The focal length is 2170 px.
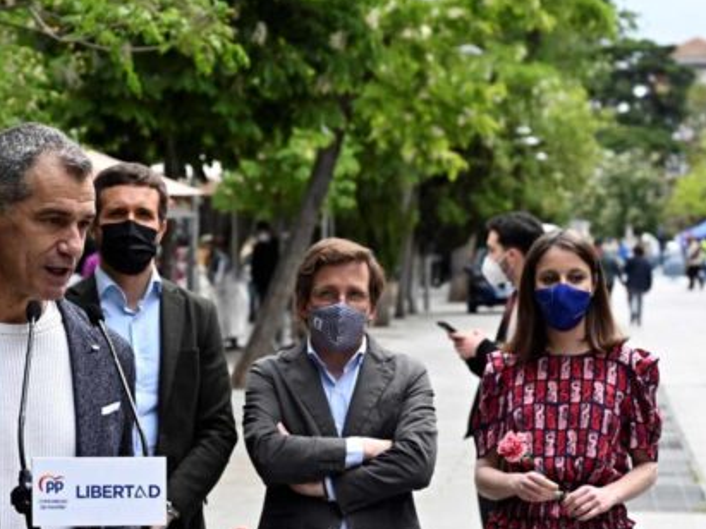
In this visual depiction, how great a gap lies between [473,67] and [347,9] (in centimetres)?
626

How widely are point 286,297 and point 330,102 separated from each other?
4.76 meters

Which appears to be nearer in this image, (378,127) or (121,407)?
(121,407)

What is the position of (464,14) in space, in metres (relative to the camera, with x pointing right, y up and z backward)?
(1.18, 2.64, -22.99)

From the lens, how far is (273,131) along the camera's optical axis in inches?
783

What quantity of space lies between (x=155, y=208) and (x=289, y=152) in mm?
23683

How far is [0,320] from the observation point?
12.5 feet

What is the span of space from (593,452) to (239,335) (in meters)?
26.4

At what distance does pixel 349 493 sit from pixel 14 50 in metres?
10.6

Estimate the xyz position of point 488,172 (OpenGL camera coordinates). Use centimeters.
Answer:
(294, 199, -4709)

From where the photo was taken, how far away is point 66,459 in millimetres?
3648

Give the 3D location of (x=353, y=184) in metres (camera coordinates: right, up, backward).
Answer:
(0.00, 1.22, -33.13)

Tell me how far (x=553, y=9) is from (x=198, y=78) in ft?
32.6

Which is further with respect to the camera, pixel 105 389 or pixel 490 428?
pixel 490 428

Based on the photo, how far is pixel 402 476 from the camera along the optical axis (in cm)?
567

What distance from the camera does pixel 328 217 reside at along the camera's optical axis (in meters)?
37.1

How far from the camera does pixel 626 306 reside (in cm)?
5572

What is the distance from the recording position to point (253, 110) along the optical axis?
63.8ft

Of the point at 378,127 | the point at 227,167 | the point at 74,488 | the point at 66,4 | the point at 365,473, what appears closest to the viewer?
the point at 74,488

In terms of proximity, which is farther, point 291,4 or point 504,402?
point 291,4

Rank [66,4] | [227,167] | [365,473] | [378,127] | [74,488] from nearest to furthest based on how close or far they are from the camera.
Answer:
[74,488]
[365,473]
[66,4]
[227,167]
[378,127]

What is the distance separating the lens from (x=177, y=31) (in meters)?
13.2

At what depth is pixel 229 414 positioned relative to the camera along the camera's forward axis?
6.14 meters
